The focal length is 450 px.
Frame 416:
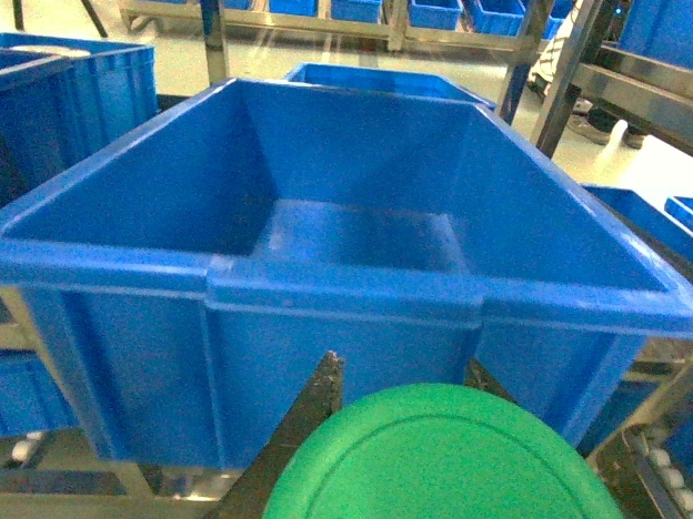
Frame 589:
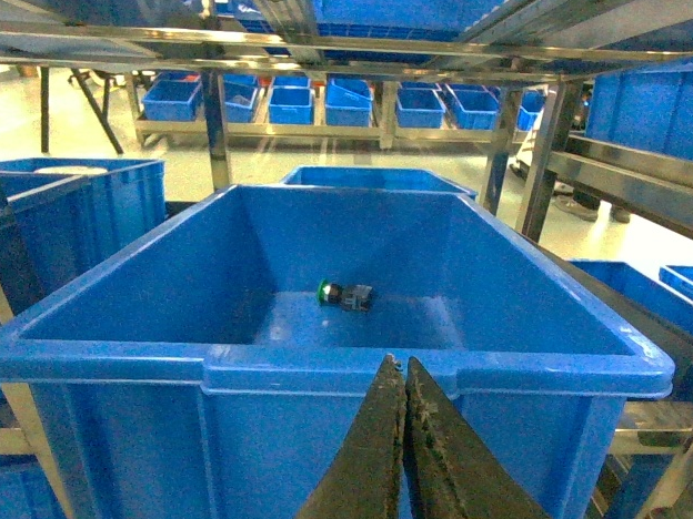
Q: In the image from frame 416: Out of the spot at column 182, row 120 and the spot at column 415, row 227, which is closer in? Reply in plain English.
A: Of the spot at column 182, row 120 and the spot at column 415, row 227, nearest the camera position is the spot at column 182, row 120.
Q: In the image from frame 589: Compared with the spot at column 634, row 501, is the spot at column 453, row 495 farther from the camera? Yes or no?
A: No
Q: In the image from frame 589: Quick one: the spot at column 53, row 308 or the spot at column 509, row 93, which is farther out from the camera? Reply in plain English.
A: Depth comparison of the spot at column 509, row 93 and the spot at column 53, row 308: the farther is the spot at column 509, row 93.
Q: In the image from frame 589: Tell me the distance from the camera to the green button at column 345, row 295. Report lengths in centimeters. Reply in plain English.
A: From the lens, the green button at column 345, row 295 is about 64.5 centimetres away.
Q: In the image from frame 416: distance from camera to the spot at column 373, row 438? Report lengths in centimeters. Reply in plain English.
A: The distance from the camera to the spot at column 373, row 438 is 6.8 centimetres.
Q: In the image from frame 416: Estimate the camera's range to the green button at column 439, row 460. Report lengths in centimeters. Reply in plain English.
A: The green button at column 439, row 460 appears at a camera distance of 6.4 centimetres.
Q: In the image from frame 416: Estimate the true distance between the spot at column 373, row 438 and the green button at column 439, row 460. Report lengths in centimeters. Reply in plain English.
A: In the real scene, the spot at column 373, row 438 and the green button at column 439, row 460 are separated by 1.0 centimetres, point to point.
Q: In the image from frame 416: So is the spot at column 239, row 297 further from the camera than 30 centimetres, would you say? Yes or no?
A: No
